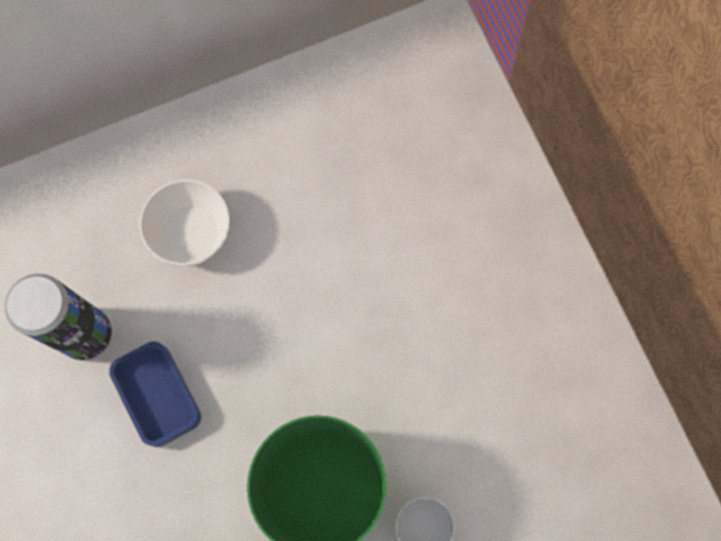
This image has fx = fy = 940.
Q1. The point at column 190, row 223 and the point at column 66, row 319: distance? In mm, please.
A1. 185

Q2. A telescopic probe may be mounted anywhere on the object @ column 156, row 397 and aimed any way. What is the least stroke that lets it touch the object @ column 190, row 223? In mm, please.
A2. 74

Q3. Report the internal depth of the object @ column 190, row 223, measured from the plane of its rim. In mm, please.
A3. 31

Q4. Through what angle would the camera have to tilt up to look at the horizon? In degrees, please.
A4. 75

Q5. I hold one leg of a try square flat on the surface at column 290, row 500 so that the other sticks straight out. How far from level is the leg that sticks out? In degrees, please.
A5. 90

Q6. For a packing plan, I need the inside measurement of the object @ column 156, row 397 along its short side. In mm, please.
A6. 49

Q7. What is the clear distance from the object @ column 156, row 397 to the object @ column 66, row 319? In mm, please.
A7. 19

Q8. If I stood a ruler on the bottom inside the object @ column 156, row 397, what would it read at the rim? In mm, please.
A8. 15

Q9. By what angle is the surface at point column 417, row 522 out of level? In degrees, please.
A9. 0

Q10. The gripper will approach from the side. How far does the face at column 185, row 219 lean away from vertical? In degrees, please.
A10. 90

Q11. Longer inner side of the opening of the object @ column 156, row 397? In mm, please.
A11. 83

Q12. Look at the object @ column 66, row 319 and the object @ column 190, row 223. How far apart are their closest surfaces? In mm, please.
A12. 72

